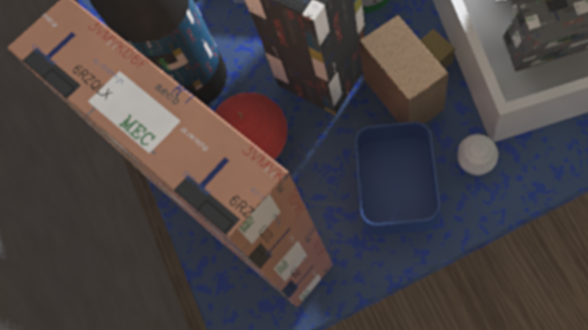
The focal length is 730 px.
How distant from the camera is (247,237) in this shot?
1.516 feet

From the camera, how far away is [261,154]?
0.450 metres

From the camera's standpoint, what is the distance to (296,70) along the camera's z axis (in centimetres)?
70.8

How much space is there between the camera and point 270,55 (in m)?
0.711

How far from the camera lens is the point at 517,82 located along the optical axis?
2.445 ft

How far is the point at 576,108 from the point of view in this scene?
0.707 m

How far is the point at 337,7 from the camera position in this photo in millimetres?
610

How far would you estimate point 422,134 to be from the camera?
726 mm

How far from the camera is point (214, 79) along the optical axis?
0.763m
